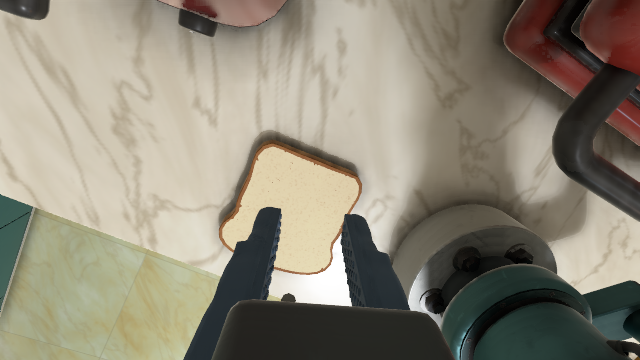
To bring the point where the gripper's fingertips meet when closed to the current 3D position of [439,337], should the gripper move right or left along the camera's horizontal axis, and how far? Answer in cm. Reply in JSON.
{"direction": "right", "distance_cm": 2.1}

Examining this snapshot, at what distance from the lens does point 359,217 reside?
160 millimetres

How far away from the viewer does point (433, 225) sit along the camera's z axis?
0.996ft

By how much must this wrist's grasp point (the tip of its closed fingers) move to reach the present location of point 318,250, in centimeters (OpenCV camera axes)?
(0.3, 4.3, 13.6)

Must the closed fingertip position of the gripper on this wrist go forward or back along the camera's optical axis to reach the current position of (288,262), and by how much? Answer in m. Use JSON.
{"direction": "forward", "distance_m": 0.137}

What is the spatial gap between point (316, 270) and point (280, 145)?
12.8 cm

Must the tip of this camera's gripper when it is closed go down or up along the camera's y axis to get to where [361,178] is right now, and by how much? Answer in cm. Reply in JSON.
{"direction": "up", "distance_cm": 2.5}

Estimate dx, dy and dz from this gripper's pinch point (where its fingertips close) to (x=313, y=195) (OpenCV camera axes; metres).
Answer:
(-0.001, -0.010, 0.116)

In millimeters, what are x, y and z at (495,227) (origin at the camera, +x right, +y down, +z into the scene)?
(151, 41, 276)

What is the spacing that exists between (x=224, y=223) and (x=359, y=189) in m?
0.12

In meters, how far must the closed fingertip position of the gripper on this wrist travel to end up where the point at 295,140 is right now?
0.13

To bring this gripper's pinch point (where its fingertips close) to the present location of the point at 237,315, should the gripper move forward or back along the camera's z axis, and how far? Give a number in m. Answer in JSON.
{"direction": "back", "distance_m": 0.123}

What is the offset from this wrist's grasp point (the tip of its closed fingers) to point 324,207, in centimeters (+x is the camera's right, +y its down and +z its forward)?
(0.8, 0.1, 12.2)

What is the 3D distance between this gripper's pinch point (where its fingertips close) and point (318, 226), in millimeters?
129

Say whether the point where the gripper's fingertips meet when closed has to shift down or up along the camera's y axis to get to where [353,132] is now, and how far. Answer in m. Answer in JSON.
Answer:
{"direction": "up", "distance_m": 0.065}

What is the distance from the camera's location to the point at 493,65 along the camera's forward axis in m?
0.27

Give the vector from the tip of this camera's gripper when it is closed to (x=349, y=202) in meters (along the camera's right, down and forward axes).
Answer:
(0.031, -0.003, 0.122)

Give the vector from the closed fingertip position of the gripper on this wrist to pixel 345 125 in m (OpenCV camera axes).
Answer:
(0.026, -0.071, 0.112)

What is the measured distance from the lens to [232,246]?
0.29 meters

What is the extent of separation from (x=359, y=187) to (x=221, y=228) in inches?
5.04
